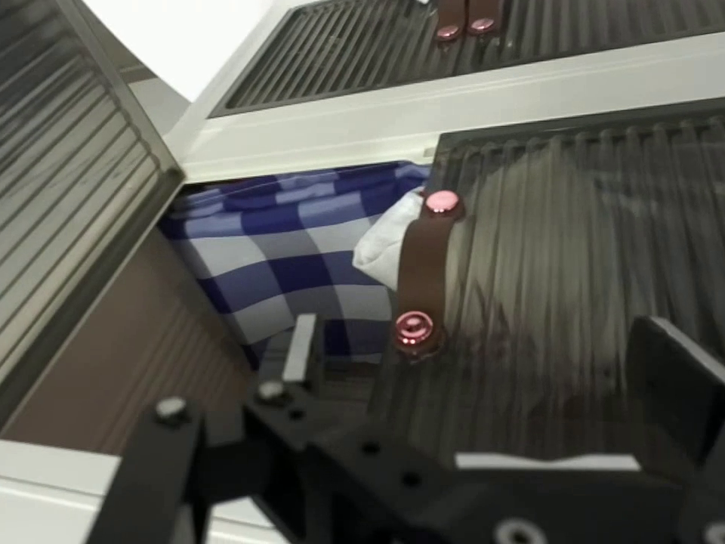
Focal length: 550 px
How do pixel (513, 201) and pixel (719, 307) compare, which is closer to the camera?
pixel (719, 307)
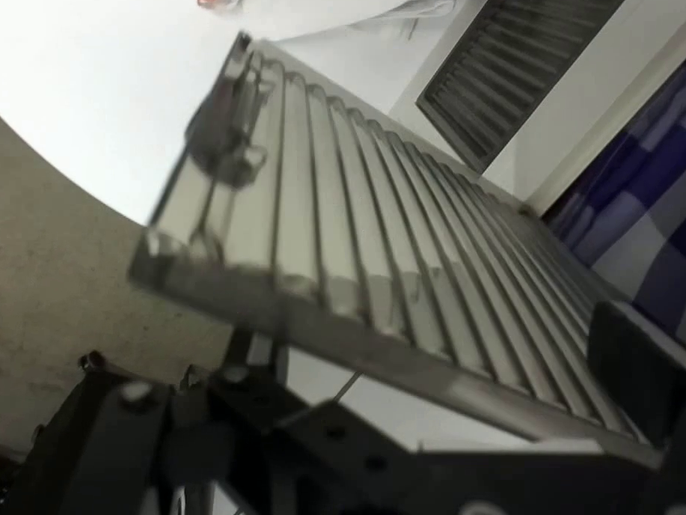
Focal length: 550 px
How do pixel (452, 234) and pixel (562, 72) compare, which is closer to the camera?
pixel (452, 234)
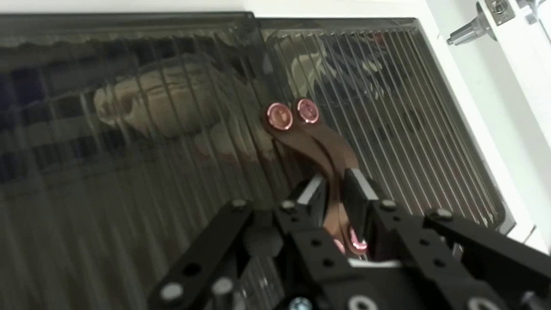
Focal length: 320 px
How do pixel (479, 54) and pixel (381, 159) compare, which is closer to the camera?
pixel (381, 159)
